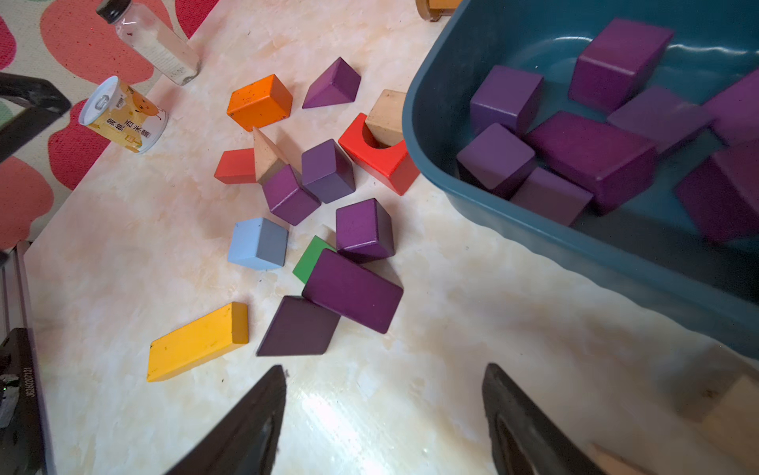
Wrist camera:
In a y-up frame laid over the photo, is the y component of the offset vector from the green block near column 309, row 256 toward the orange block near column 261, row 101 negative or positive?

Positive.

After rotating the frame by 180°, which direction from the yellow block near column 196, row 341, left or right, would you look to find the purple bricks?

Left.

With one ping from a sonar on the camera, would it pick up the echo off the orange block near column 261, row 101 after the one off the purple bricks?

Yes.

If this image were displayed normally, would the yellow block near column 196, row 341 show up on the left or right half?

Left.

